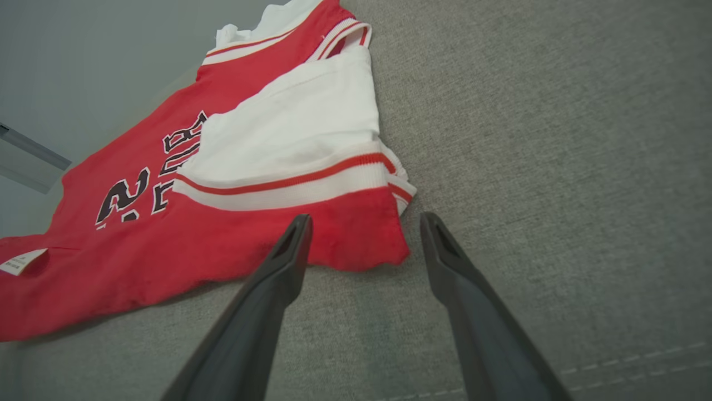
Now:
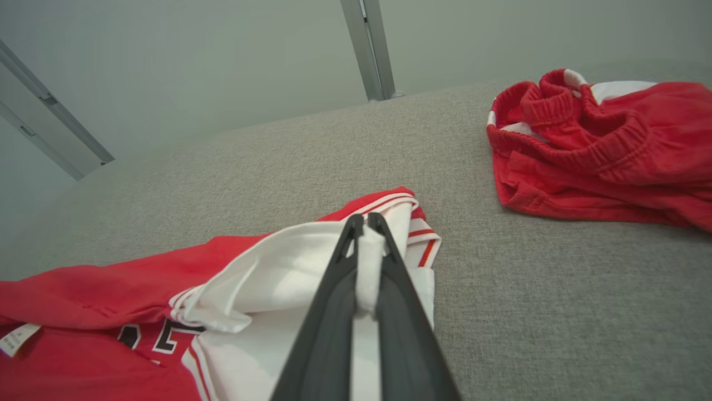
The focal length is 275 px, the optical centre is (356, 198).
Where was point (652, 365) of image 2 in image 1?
[555, 21]
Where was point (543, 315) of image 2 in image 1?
[460, 34]
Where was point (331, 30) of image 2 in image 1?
out of view
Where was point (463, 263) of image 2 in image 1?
[390, 36]
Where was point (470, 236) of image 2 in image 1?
[394, 18]
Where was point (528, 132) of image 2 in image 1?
out of view
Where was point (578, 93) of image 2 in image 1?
out of view
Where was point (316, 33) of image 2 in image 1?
out of view
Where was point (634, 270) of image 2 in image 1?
out of view
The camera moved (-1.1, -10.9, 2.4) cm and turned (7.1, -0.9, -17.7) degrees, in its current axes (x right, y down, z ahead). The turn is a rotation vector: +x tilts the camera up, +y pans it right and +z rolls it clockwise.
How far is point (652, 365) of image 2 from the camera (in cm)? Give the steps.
In image 1: (555, 21)
Lens distortion: too large to triangulate
Depth ≈ 11.1 cm
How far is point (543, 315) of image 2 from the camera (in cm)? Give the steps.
In image 1: (460, 34)
Lens distortion: small
With the camera's turn undone = (460, 34) rotated by (-7.1, 0.9, 17.7) degrees = (497, 113)
Shift in y = 113 - 315 = -202 px
Pixels from centre = 113 - 198 = -85 px
Depth = (focal length * move down - pixels from centre * move ahead) / shift = (275 * (-10.9) - (-85) * 2.4) / (-202) = (-2997.5 - (-204)) / (-202) = -2793.5 / (-202) = 13.8 cm
